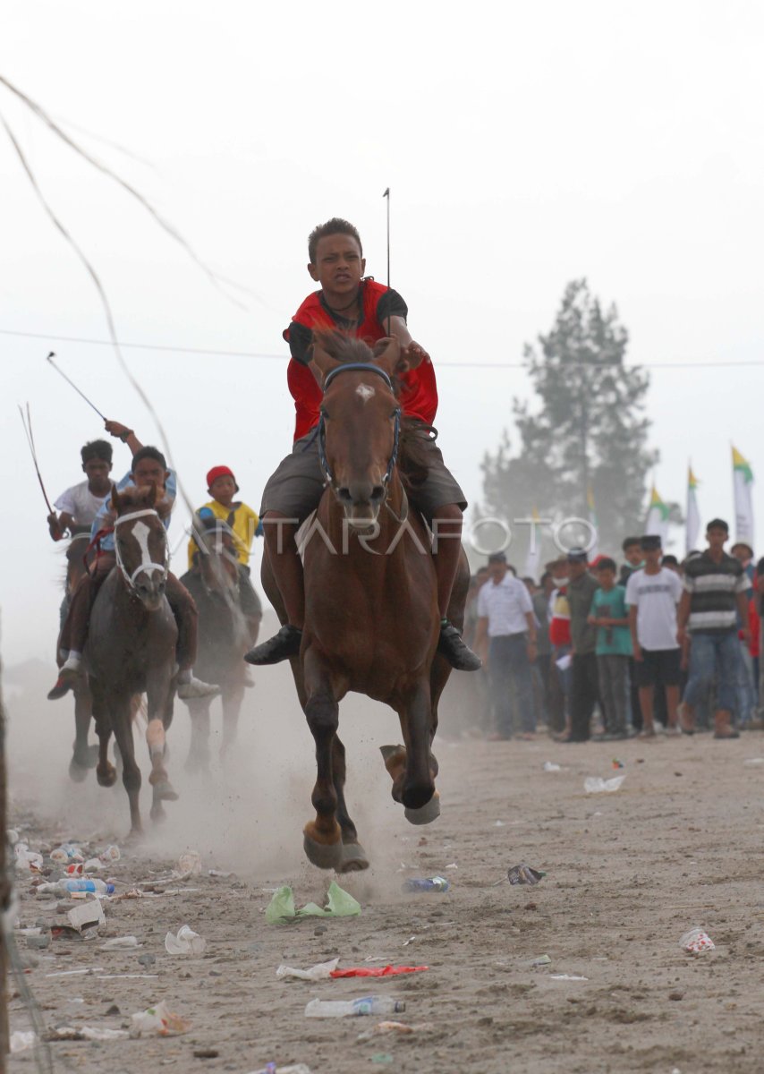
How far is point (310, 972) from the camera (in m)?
11.172
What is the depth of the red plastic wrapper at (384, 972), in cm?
1105.5
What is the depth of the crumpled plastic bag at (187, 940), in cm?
1292.2
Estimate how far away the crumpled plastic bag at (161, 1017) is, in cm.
957.0
